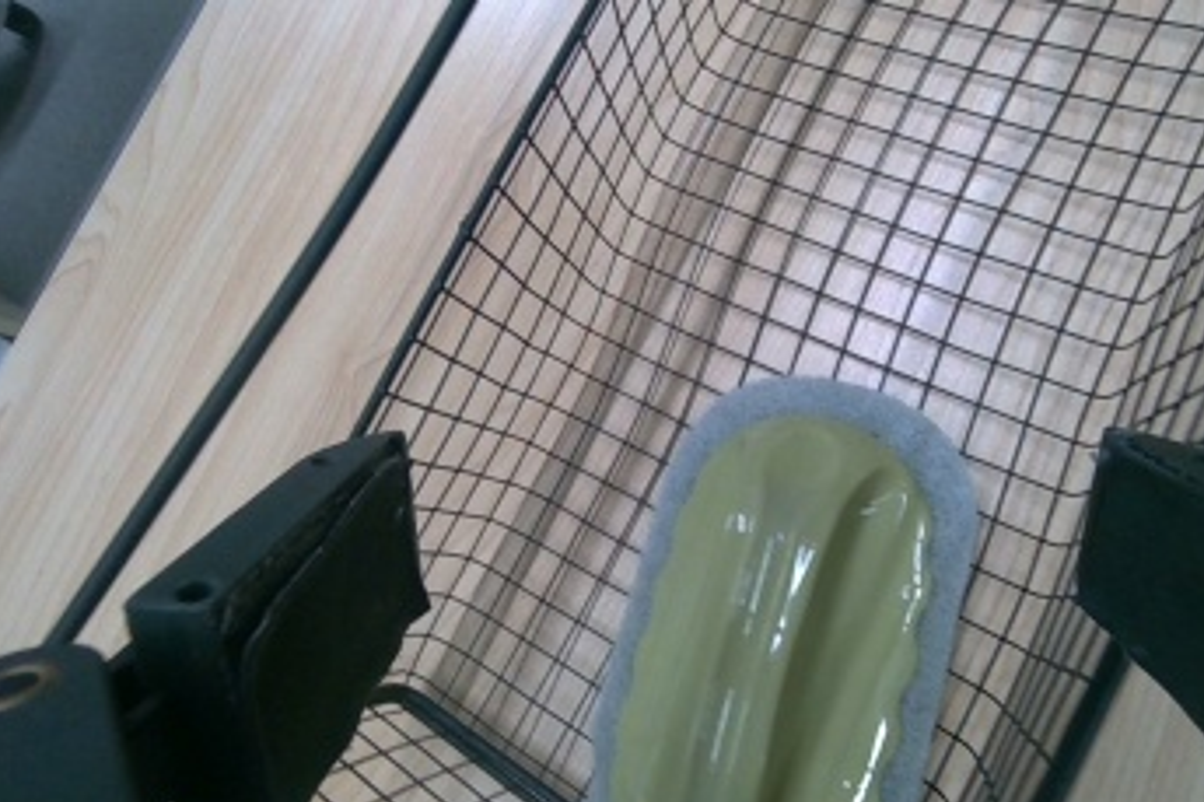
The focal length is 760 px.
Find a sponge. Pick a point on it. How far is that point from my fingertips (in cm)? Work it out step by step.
Where the fingertips would meet: pixel (730, 471), depth ≈ 11.4 cm
Sponge: pixel (771, 698), depth ≈ 15.6 cm
Forward = object depth - fingertip depth = 15.6 - 11.4 = 4.2 cm
Right of the fingertips ≈ 1.2 cm
Down from the fingertips ≈ 5.0 cm
Distance = √(forward² + right² + down²) = √(4.2² + 1.2² + 5.0²) = 6.6 cm
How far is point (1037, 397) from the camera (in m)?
0.198
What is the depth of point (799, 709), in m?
0.164
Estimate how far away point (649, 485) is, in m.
0.224
